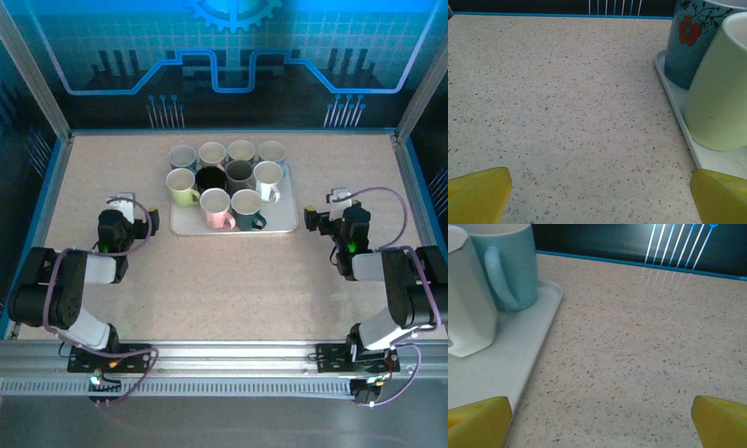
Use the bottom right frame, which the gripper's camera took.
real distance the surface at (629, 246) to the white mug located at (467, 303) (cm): 35.2
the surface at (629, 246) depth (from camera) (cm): 40.3
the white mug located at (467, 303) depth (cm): 15.8
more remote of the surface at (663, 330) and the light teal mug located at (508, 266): surface at (663, 330)
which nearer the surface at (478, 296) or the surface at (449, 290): surface at (449, 290)
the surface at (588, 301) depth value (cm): 28.8
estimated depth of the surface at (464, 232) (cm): 15.5
